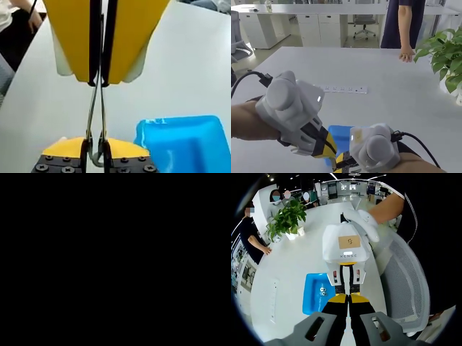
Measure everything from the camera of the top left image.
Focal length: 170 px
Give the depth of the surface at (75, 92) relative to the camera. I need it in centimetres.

About 27.1 centimetres

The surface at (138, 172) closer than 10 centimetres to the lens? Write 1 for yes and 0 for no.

1

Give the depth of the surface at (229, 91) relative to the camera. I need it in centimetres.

About 32.3 centimetres

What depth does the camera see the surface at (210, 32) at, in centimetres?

About 50.0 centimetres

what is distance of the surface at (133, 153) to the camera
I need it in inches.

About 3.7 inches

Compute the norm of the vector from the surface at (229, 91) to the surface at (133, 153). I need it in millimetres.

About 336 millimetres

